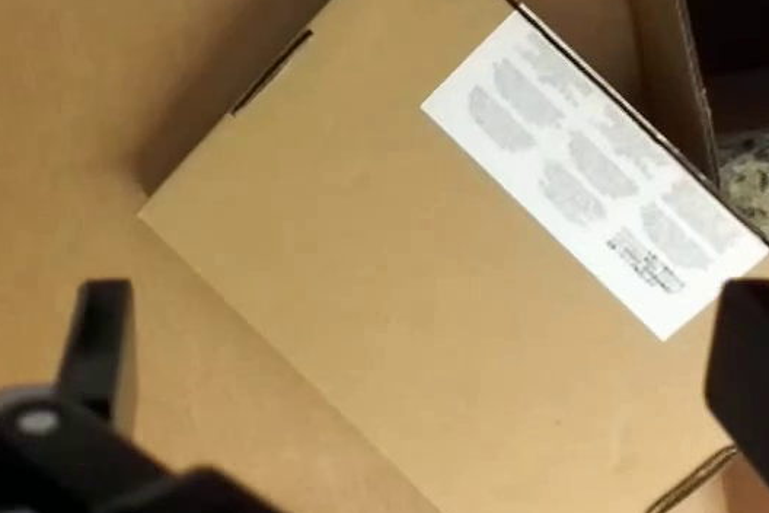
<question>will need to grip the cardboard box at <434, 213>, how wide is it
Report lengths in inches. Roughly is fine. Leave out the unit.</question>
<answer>6</answer>
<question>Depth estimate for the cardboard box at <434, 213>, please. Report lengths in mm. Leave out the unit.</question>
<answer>411</answer>
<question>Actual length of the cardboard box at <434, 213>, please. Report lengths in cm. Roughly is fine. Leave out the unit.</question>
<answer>23</answer>
